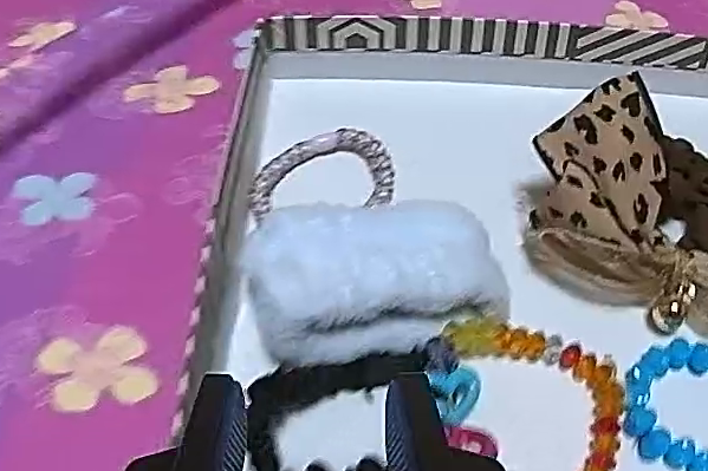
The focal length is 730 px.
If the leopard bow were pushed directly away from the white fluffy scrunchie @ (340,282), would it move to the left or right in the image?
right
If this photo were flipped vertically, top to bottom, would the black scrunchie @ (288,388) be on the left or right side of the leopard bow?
left
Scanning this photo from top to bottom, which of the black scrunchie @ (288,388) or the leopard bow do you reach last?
the black scrunchie
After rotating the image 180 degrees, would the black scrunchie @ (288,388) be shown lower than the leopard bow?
no
